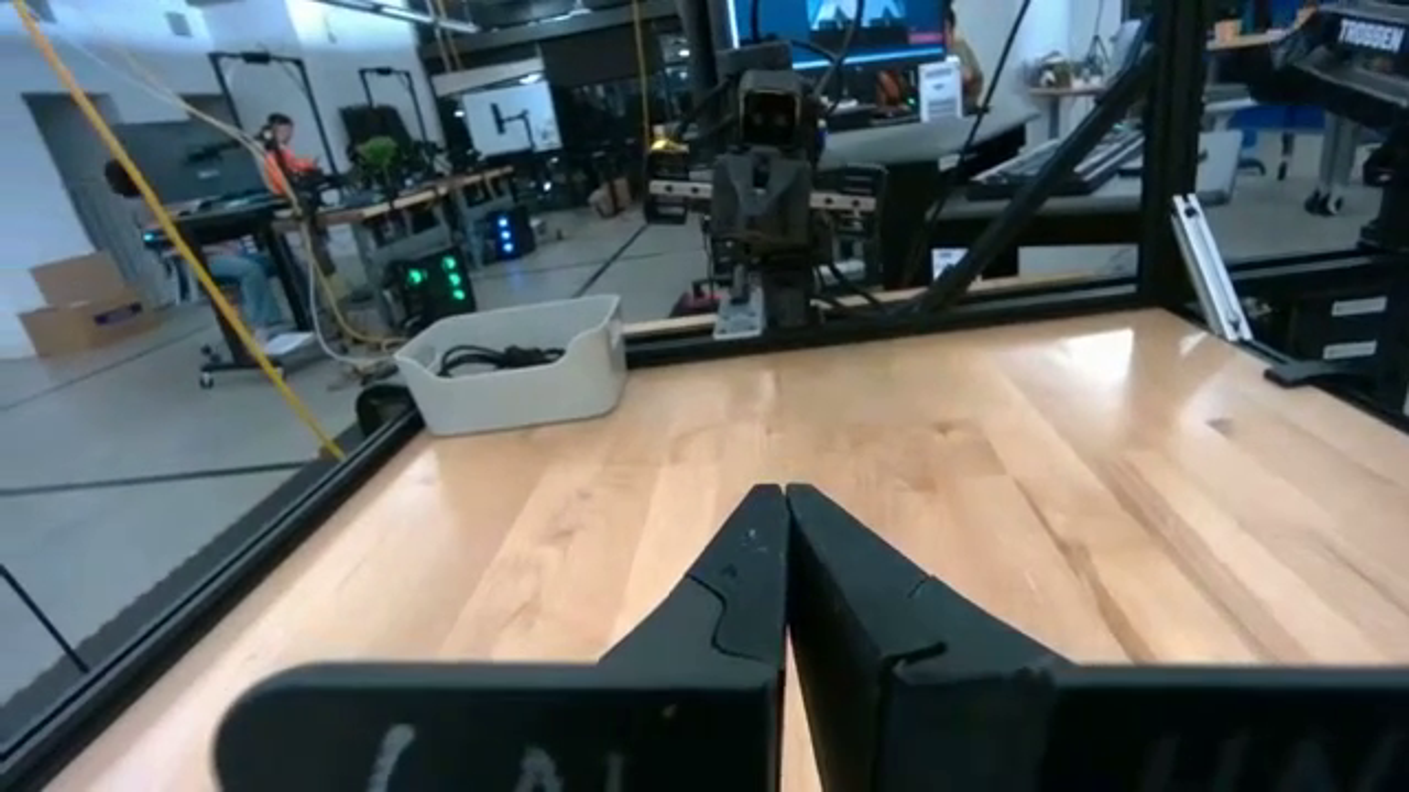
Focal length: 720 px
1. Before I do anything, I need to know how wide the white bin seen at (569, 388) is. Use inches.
Roughly 7.6 in.
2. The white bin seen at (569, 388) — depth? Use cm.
Roughly 62.8 cm.
